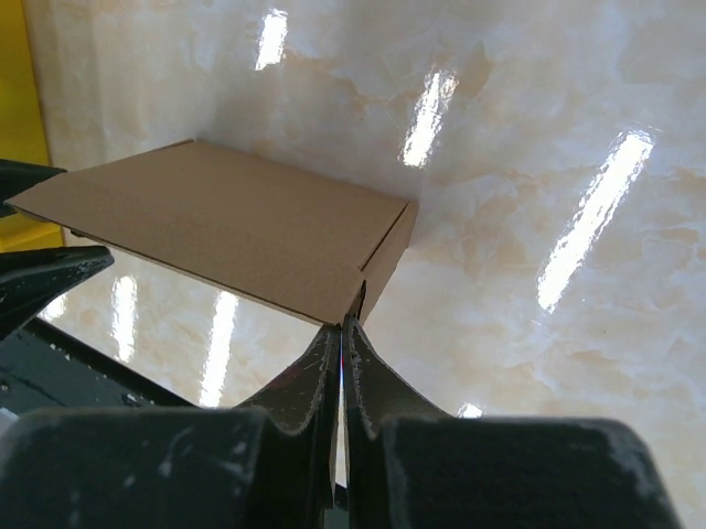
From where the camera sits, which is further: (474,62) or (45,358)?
(45,358)

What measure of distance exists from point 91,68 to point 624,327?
318 millimetres

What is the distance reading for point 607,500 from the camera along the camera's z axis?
0.030 meters

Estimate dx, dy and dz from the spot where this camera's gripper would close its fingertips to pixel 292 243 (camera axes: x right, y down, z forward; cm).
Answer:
(-1.8, -2.9, 0.4)

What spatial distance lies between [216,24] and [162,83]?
0.047 m

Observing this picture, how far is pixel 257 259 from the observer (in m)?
0.145

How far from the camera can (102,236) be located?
148 mm

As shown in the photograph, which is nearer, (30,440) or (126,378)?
(30,440)

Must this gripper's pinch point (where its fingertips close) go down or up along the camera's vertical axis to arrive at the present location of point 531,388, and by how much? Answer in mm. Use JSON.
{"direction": "down", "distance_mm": 45}

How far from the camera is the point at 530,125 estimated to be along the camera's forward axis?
0.184 meters

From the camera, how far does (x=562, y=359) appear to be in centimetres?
21.9

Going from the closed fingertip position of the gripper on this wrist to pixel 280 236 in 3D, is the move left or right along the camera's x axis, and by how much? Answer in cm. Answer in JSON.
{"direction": "left", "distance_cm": 2.2}

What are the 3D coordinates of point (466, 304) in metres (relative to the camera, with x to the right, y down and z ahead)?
(0.059, 0.019, 0.225)

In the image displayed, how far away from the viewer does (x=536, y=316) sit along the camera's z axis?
0.215 meters

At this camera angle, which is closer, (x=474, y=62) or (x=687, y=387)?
(x=474, y=62)

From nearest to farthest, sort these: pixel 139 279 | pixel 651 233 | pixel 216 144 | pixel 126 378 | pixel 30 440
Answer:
pixel 30 440, pixel 651 233, pixel 216 144, pixel 139 279, pixel 126 378

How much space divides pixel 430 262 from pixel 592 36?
117mm

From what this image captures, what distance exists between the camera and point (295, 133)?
221 mm

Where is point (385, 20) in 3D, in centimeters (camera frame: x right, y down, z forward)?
(1.4, -10.8, 18.7)

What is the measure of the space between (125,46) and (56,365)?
27.9 centimetres

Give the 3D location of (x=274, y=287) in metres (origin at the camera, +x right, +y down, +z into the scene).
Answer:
(-0.025, 0.006, 0.137)

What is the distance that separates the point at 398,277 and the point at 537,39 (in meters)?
0.125

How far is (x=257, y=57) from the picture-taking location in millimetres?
212

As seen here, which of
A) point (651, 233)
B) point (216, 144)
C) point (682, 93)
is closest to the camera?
point (682, 93)

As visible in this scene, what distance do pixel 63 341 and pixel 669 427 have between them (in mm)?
430

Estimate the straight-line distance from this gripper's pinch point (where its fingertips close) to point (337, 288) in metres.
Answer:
0.017

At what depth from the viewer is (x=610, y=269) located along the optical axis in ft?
0.641
